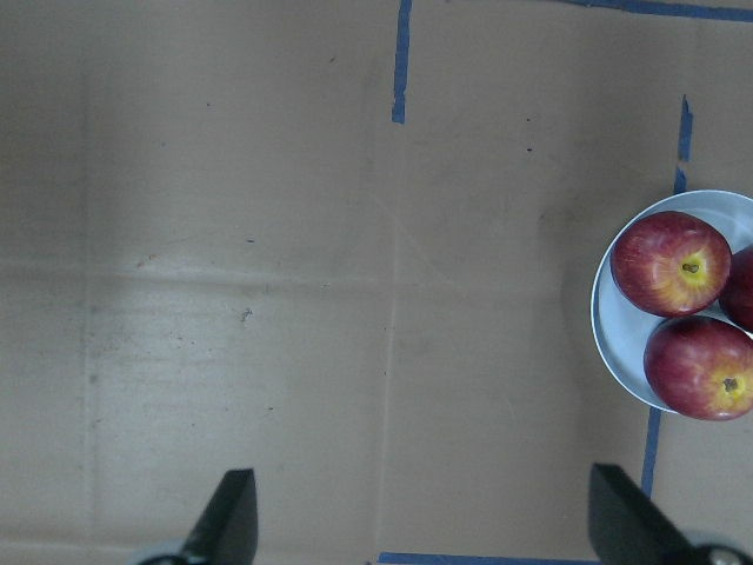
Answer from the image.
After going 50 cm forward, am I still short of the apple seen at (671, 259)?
nope
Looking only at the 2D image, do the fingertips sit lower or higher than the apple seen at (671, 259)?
lower
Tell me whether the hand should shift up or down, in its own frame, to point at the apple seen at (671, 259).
up
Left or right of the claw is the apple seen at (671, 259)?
right
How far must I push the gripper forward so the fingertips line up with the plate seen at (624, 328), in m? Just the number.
0.298
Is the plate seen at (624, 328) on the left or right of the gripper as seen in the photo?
right
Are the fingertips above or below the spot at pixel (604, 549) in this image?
above
